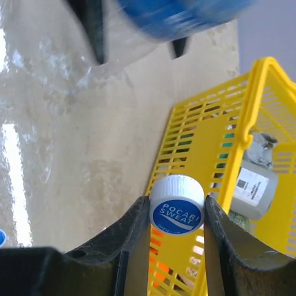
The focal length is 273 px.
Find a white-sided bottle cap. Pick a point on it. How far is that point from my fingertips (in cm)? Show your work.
Where the fingertips would meet: at (177, 202), depth ≈ 14.9 cm
White-sided bottle cap: at (175, 213), depth ≈ 13.5 cm
Forward = object depth - fingertip depth = 13.5 - 14.9 = -1.4 cm
Right of the fingertips ≈ -0.1 cm
Down from the fingertips ≈ 0.3 cm
Total distance = √(forward² + right² + down²) = √((-1.4)² + (-0.1)² + 0.3²) = 1.4 cm
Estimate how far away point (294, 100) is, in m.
0.488
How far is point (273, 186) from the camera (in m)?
0.532
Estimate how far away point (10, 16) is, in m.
0.390
